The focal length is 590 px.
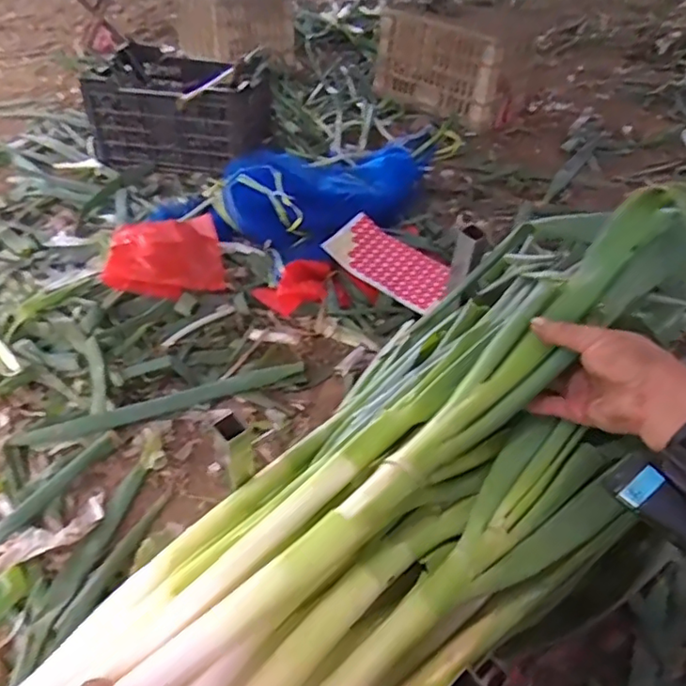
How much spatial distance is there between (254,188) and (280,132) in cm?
61.9

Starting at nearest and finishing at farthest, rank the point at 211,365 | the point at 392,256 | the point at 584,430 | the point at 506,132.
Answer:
1. the point at 584,430
2. the point at 211,365
3. the point at 392,256
4. the point at 506,132

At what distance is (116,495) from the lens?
0.943m

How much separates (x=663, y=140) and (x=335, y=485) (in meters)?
2.250

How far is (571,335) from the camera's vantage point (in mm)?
457

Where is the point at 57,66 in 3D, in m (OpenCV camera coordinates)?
(-1.103, -1.070, 2.281)

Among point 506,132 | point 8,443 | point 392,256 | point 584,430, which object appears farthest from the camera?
point 506,132

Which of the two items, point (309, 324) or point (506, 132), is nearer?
point (309, 324)

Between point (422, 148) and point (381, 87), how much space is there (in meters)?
0.401

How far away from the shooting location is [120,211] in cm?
151.1

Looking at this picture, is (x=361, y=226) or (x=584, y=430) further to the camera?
(x=361, y=226)

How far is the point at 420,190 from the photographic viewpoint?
164.3 centimetres

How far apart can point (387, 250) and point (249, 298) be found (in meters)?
0.365

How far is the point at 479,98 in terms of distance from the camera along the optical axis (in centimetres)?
198.2

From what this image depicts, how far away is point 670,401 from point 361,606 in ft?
0.876

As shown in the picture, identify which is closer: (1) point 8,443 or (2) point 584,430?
(2) point 584,430

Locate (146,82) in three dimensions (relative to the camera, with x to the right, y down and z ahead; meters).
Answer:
(-0.607, -0.804, 1.818)

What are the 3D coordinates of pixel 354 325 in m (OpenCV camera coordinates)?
(0.025, -0.037, 1.253)

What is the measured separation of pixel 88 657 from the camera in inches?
18.57

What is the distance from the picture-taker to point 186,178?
5.513 ft

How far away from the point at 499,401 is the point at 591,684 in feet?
1.855

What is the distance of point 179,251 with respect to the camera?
1.283 meters

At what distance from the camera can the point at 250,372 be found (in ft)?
3.726
